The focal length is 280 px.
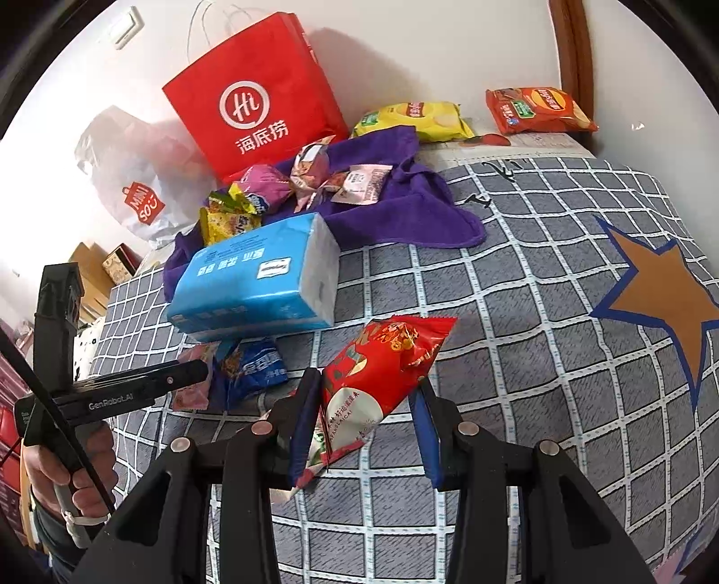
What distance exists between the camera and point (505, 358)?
0.160m

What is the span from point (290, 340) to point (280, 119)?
33.4 cm

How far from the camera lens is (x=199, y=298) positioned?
203mm

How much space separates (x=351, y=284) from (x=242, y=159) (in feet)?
1.104

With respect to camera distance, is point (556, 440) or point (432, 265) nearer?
point (556, 440)

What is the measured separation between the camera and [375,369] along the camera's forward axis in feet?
0.314

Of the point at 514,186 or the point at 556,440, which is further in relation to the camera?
the point at 514,186

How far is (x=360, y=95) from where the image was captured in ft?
1.292

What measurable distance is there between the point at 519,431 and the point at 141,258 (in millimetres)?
1038

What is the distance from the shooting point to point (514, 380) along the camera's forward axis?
0.493 ft

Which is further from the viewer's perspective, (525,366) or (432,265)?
(432,265)

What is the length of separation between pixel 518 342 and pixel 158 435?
327mm

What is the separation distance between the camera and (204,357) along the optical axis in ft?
0.694

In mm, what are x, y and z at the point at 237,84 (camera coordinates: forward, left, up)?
(275, 186, 323)

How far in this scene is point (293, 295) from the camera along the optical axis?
0.176m

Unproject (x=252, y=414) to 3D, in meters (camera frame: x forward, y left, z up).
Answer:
(0.192, 0.088, -0.085)

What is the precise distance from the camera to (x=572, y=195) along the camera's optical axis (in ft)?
0.718
